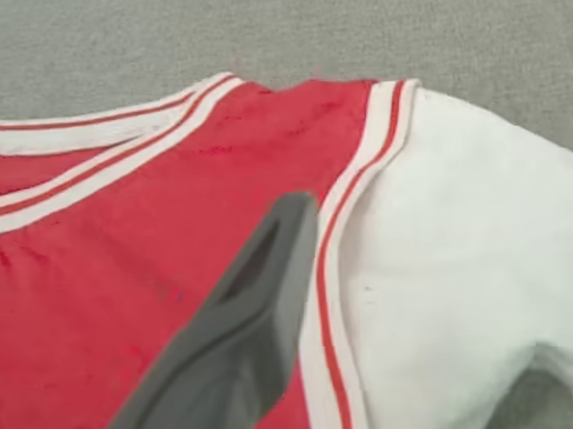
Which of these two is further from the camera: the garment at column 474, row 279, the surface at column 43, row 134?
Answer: the surface at column 43, row 134
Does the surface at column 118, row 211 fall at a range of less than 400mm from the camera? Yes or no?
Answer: yes
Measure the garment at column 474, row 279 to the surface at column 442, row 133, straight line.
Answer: roughly 58mm
